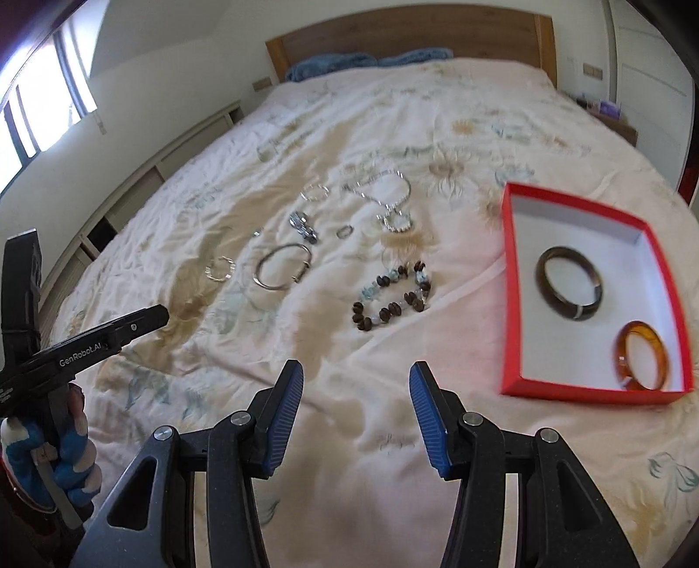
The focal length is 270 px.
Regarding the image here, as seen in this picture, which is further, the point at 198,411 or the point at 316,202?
the point at 316,202

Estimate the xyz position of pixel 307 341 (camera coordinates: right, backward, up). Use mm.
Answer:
(-42, -227, -38)

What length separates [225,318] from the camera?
266mm

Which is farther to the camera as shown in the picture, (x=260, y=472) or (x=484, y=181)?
(x=484, y=181)

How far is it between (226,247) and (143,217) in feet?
1.957

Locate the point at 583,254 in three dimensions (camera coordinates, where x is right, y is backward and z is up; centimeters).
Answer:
(23.5, -20.2, 4.4)

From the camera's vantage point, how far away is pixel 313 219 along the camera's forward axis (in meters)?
0.341

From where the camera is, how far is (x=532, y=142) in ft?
1.154

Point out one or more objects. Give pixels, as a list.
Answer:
- dark bangle (567, 284)
- dark beaded bracelet (394, 293)
- silver chain necklace (384, 196)
- silver bangle (284, 266)
- red box (508, 279)
- twisted silver bracelet (220, 268)

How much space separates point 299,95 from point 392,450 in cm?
148.5

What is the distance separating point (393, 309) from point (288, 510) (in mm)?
180

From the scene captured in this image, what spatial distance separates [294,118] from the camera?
719 mm

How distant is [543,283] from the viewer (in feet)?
0.651

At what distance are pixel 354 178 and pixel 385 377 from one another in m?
0.301

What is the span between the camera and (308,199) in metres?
0.372

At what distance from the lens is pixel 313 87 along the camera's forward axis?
42.12 inches

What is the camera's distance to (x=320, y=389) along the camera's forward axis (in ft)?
0.649
